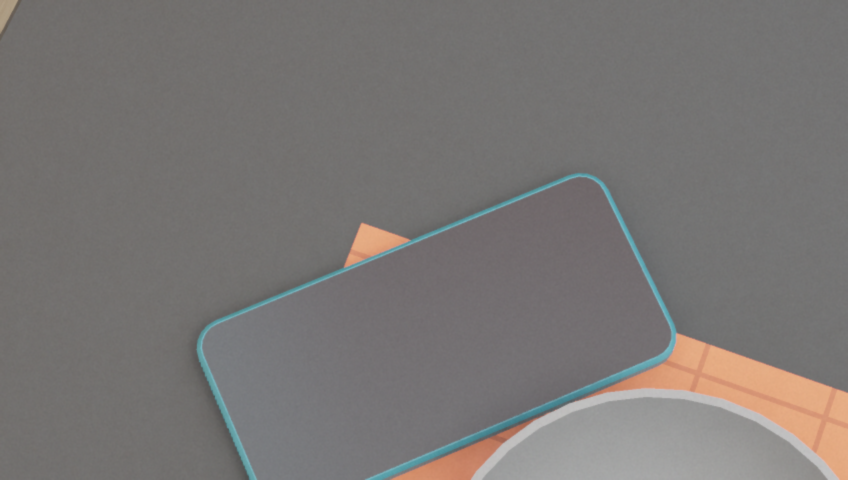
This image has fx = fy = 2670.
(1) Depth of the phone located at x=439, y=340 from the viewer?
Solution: Roughly 0.947 metres.
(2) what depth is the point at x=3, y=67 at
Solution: Roughly 0.992 metres.
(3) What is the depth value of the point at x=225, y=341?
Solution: Roughly 0.947 metres.
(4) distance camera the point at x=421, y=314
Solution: Roughly 0.951 metres.
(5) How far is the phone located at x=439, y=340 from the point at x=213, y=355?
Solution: Roughly 0.080 metres.
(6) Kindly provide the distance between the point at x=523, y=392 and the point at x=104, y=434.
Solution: Roughly 0.149 metres.
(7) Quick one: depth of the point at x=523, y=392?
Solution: Roughly 0.941 metres.
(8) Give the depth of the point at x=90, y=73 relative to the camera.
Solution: Roughly 0.991 metres.
